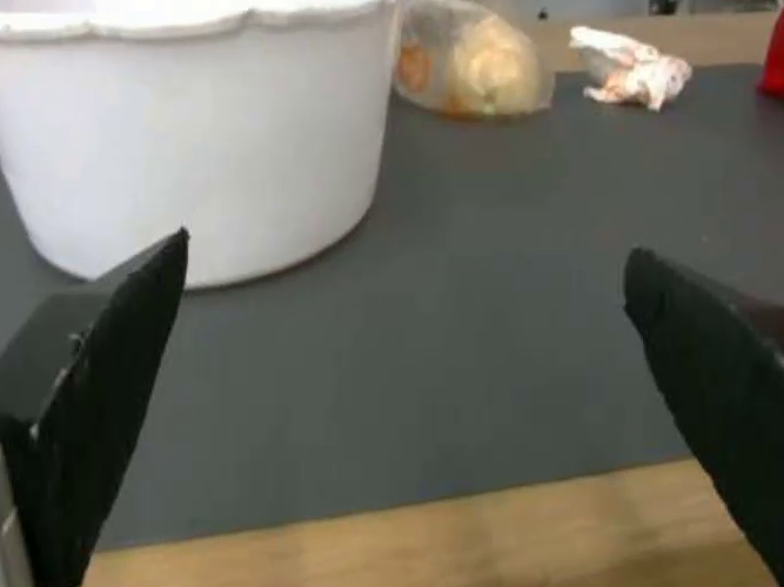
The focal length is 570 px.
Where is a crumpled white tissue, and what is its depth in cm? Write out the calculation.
Pixel: (630, 68)
Edge pixels: (586, 62), (685, 85)
Size in the image = sqrt((685 - 586)^2 + (85 - 62)^2) = 102 px
Actual size: about 8.0 cm
Depth = focal length * actual size / size in the image = 570 * 8.0 / 102 = 44.7 cm
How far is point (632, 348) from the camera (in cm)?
23.0
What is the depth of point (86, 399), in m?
0.090
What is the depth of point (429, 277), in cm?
26.9
